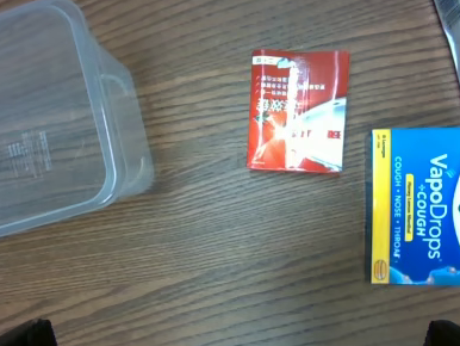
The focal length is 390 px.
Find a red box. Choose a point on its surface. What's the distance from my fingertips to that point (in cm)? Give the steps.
Where the fingertips would meet: pixel (232, 342), depth ~ 9.5 cm
Red box: pixel (299, 80), depth ~ 28.1 cm
Forward = object depth - fingertip depth = 28.1 - 9.5 = 18.6 cm
Right of the fingertips ~ 4.8 cm
Down from the fingertips ~ -12.2 cm
Total distance = sqrt(forward**2 + right**2 + down**2) = sqrt(18.6**2 + 4.8**2 + (-12.2)**2) = 22.8 cm
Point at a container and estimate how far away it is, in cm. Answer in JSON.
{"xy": [2, 141], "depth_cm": 35.1}
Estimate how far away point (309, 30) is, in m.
0.31
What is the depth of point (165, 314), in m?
0.34
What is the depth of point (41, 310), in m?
0.35
